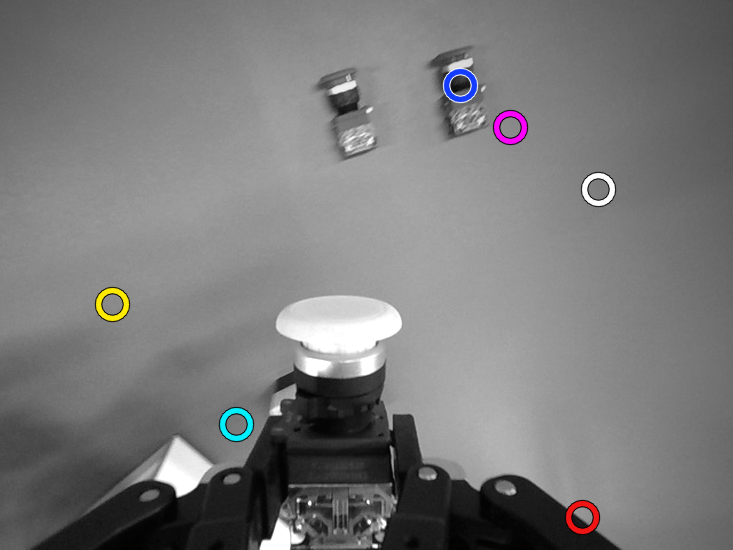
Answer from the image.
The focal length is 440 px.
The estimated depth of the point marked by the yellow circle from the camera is 48 centimeters.
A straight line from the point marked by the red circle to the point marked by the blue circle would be 63 centimeters long.
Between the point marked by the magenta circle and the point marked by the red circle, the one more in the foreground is the point marked by the magenta circle.
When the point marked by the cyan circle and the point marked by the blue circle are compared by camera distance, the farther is the point marked by the cyan circle.
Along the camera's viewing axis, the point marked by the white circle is 50 centimeters out.
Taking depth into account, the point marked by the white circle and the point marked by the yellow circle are 56 centimeters apart.
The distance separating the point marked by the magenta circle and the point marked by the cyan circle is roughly 47 centimeters.
